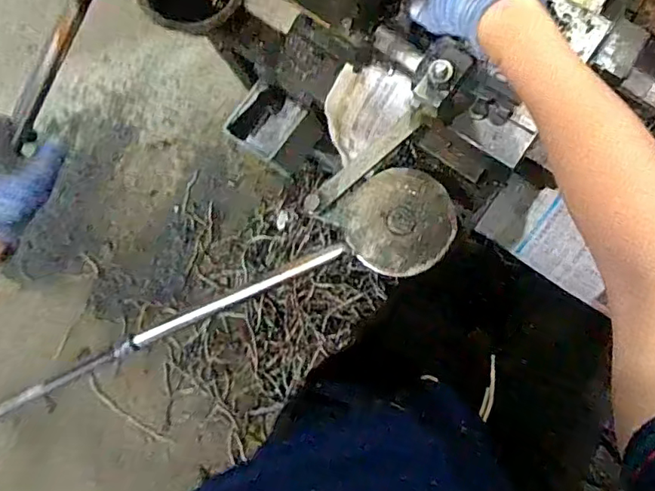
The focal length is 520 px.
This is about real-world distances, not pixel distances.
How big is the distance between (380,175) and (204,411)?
42.33 inches

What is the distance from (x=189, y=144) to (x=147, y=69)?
272 mm

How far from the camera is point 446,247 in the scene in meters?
0.460

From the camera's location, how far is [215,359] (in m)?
1.391

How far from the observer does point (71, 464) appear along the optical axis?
143.1 cm

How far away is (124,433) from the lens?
4.641ft

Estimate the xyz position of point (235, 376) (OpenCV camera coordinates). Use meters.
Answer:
(-0.209, 0.312, 1.376)

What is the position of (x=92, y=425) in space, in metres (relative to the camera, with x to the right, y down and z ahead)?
(-0.536, 0.414, 1.419)

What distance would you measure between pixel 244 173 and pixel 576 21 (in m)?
1.095

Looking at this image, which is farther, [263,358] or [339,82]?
[263,358]

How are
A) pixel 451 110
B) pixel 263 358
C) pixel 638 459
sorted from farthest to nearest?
pixel 263 358 > pixel 451 110 > pixel 638 459

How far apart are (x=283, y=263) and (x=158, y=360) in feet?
1.218

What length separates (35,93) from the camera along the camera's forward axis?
522mm

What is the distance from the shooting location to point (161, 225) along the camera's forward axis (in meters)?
1.515

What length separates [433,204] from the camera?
1.521ft

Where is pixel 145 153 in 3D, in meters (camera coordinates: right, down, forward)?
(-0.486, -0.264, 1.532)

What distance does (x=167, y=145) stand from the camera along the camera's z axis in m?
1.541

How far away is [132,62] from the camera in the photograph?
1.575 metres

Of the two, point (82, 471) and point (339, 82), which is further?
point (82, 471)

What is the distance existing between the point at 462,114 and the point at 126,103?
4.515 ft

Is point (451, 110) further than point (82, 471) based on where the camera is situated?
No

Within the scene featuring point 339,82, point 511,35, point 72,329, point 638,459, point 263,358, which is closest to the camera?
point 638,459

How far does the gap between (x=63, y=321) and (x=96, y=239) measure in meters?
0.217
